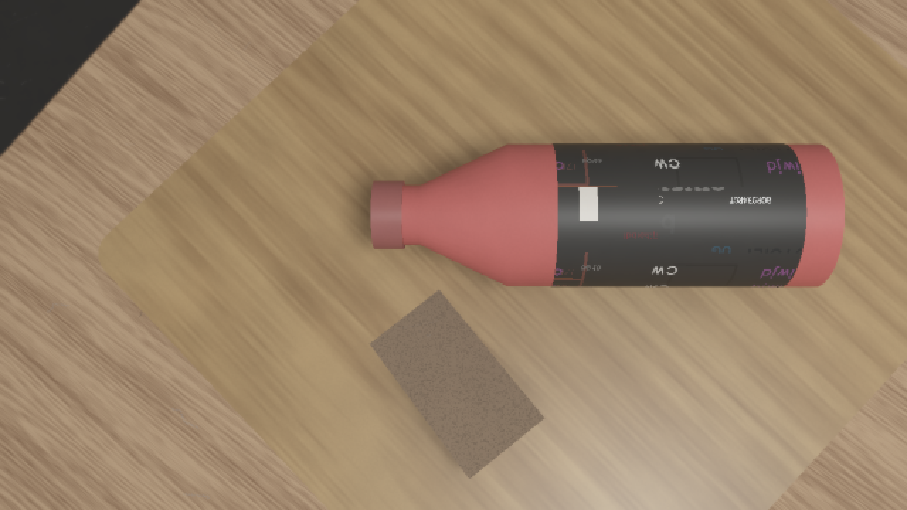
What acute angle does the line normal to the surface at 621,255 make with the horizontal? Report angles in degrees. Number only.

46

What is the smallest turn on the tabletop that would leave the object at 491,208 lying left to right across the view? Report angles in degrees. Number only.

0

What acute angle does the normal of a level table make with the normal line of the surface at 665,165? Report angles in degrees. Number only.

29

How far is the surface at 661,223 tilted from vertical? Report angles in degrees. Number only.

72

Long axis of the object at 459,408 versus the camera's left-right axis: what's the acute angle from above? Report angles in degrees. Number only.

52

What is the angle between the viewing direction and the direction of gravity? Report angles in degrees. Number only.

10

